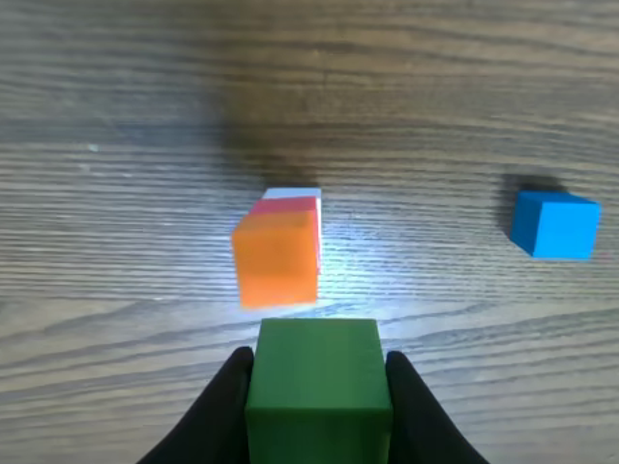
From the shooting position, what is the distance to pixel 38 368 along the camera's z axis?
0.798 feet

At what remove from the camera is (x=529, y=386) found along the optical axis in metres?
0.243

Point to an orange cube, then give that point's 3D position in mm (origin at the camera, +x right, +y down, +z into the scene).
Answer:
(278, 261), at (-10, 9, 143)

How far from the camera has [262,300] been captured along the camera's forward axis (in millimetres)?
147

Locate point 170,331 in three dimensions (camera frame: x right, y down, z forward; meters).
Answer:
(-0.074, 0.053, 0.236)

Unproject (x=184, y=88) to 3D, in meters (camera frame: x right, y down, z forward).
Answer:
(-0.057, -0.066, 0.203)

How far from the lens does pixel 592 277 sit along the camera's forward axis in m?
0.225

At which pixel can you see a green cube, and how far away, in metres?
[316, 399], 0.075 metres

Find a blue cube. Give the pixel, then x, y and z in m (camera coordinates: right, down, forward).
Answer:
(554, 223), at (0.107, -0.004, 0.191)

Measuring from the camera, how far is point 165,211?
0.717 feet

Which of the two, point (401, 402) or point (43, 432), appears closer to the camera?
point (401, 402)

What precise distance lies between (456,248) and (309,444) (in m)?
0.167

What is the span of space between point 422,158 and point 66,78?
0.553 feet

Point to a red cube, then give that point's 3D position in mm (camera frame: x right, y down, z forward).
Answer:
(290, 205), at (-7, -10, 174)

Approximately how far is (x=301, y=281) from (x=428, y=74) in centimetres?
11.8

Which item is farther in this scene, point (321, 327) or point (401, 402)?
point (321, 327)

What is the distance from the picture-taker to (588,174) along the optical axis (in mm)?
211

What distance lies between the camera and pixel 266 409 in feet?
0.240

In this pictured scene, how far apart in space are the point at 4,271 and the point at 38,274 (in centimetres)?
1.8

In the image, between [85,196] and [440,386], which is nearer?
[85,196]

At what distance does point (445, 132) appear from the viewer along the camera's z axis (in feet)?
0.678
